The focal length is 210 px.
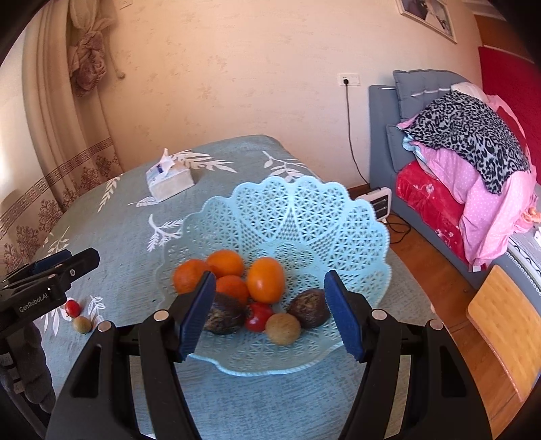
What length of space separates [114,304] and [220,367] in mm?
202

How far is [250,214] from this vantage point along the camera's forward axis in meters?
0.26

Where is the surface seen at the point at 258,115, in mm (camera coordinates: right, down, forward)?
(-54, -620, 1103)

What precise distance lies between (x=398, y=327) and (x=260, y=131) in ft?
4.08

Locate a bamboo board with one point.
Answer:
[503, 325]

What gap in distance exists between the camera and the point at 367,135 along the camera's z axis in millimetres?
1321

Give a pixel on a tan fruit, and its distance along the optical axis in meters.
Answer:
[282, 328], 0.136 meters

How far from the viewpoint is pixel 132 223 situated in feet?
1.15

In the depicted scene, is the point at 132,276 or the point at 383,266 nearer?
the point at 383,266

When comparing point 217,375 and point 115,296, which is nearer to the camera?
point 217,375

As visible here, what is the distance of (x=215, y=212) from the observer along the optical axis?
25.2 centimetres

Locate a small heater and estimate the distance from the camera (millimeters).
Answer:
(378, 199), 1194 millimeters

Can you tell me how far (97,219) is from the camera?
0.39 metres

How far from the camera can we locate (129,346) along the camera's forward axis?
0.06 metres

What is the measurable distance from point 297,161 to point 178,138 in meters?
0.92

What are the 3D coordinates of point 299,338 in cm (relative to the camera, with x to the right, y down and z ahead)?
(2.4, 9.0, 14.2)

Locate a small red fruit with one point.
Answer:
(259, 316)

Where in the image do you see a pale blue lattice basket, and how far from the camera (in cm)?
(304,210), 24.5 cm

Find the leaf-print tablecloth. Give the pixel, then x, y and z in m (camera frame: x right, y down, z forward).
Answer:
(111, 237), at (-0.308, 0.030, 0.326)

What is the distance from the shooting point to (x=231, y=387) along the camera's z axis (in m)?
0.13

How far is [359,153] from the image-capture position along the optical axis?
1.39m

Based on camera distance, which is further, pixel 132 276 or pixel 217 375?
pixel 132 276

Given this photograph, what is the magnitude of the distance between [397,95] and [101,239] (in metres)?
1.71
